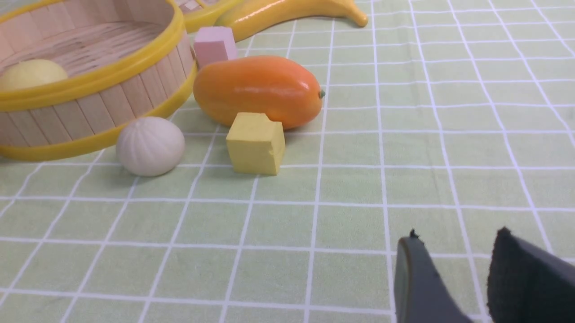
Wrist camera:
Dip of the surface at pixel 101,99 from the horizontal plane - 87°
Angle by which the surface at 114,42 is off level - 2°
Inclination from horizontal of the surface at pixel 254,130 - 1°
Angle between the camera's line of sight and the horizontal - 43°
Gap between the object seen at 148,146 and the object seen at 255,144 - 44 mm
